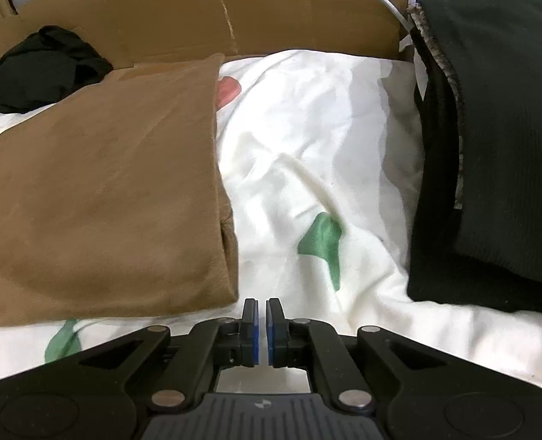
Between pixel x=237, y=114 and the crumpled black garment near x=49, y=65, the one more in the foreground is pixel x=237, y=114.
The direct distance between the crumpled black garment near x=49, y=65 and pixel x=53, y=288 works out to 466 mm.
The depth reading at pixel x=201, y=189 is 233 mm.
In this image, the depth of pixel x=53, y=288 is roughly 207 mm.
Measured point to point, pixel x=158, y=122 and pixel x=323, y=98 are 163 mm apart.
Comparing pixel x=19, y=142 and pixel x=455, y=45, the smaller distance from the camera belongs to pixel x=455, y=45.
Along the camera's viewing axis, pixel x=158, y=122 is 294 mm out.
